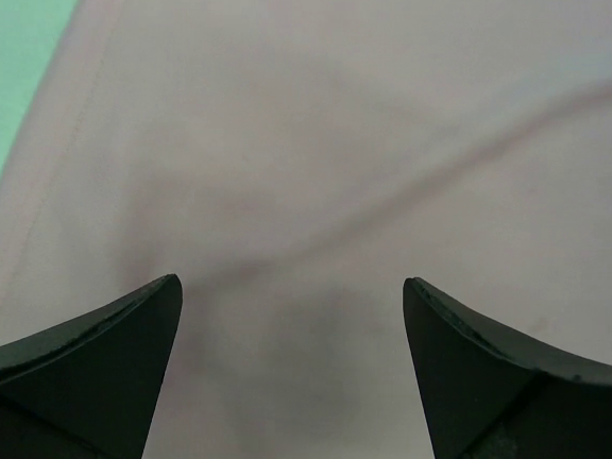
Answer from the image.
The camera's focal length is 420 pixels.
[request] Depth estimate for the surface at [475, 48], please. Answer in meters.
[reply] 0.233 m
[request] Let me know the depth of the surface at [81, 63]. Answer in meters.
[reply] 0.186 m
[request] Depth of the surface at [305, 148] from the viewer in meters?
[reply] 0.208 m
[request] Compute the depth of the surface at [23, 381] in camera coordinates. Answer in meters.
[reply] 0.067 m
